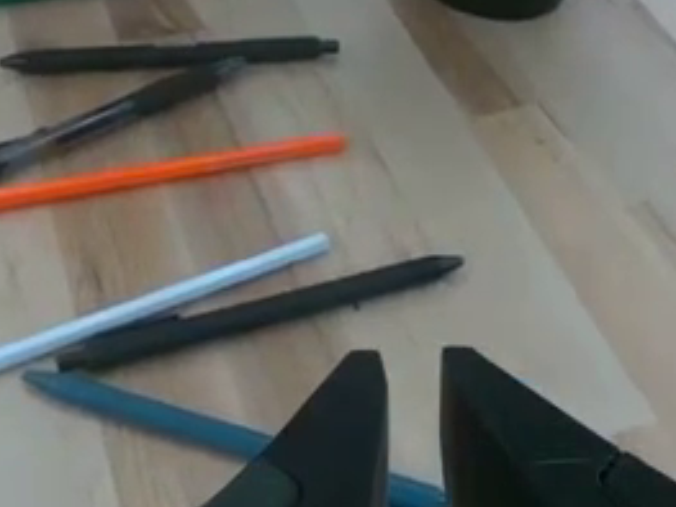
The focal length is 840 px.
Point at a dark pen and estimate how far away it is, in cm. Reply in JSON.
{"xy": [6, 155], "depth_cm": 31.7}
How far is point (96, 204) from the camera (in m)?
0.316
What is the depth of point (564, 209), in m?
0.340
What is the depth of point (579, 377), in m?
0.292
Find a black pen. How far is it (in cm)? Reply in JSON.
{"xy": [137, 343], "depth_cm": 27.5}
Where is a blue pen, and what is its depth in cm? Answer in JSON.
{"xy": [417, 503], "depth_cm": 25.3}
